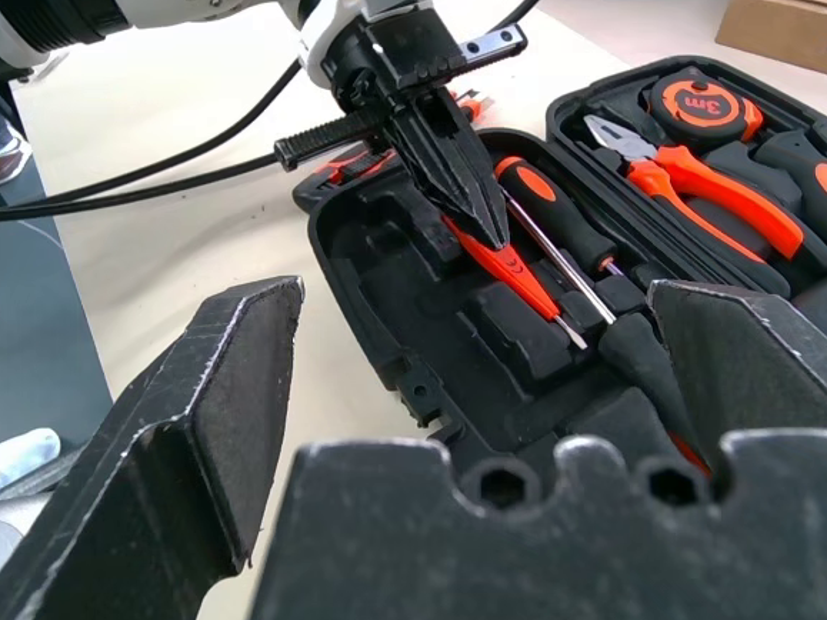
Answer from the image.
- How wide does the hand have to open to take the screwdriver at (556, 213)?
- Roughly 2.1 centimeters.
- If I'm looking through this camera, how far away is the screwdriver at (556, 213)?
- 28.2 centimeters, roughly.
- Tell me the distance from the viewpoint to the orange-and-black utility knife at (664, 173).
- Roughly 29.4 centimeters.
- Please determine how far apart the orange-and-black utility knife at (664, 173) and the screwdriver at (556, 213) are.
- It comes to 6.4 centimeters.
